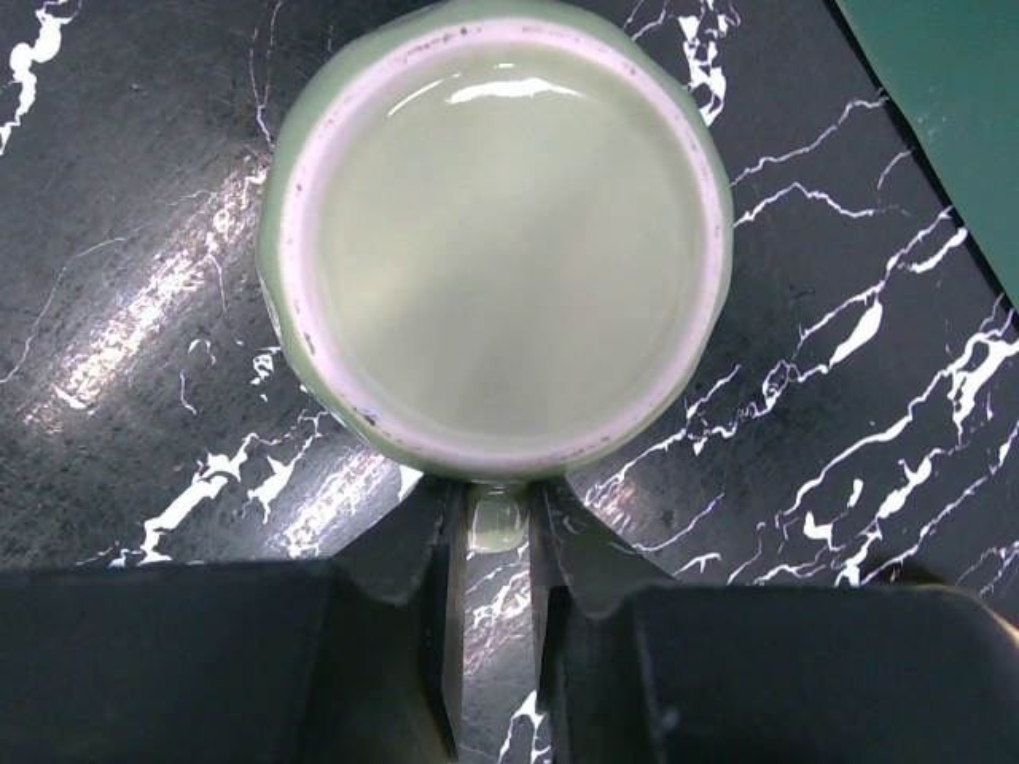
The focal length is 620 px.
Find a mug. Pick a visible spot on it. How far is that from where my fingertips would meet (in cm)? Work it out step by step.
Where the fingertips would meet: pixel (503, 468), depth ≈ 14.9 cm
Mug: pixel (497, 226), depth ≈ 9.6 cm
Ahead = object depth - fingertip depth = 9.6 - 14.9 = -5.3 cm
Right of the fingertips ≈ 0.0 cm
Down from the fingertips ≈ -4.4 cm
Straight-line distance = √(ahead² + right² + down²) = √((-5.3)² + 0.0² + (-4.4)²) = 6.9 cm
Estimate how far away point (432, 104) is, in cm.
9.0
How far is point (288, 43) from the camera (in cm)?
16.1
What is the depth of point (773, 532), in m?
0.24
